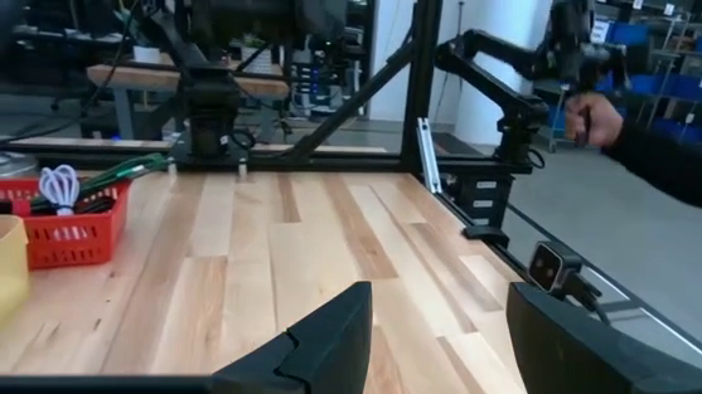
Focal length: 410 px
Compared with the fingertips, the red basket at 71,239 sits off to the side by 32cm left.
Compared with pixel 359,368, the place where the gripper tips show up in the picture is higher.
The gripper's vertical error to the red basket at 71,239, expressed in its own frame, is 8cm down.
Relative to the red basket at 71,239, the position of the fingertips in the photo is lower.
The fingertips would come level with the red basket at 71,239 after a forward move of 25cm.
